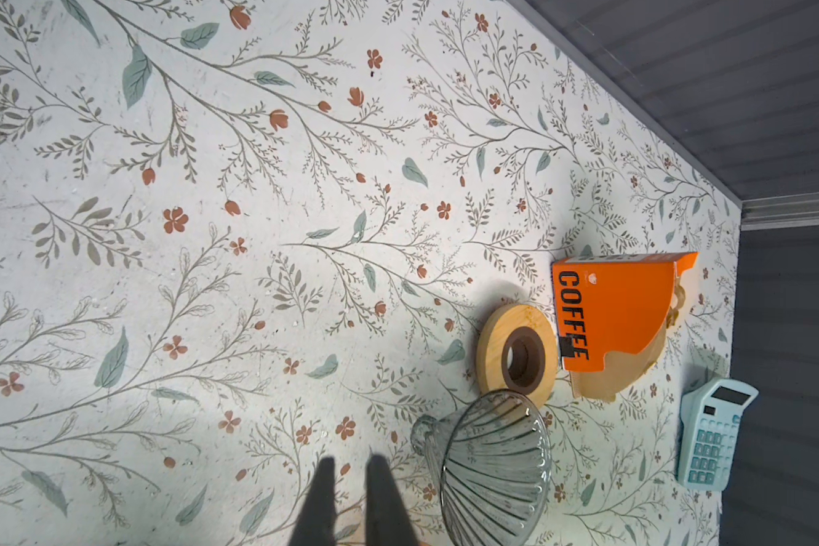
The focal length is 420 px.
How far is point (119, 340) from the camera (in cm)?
26.3
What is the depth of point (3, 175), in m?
0.240
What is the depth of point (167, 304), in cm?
27.6
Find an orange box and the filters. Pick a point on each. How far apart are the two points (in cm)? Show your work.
Orange box: at (609, 309), depth ≈ 41.1 cm
Filters: at (616, 383), depth ≈ 41.8 cm
Difference in the image plane ≈ 7.1 cm
Depth difference = 41.8 − 41.1 = 0.7 cm
Straight-line distance = √(difference in the image plane² + depth difference²) = √(7.1² + 0.7²) = 7.1 cm
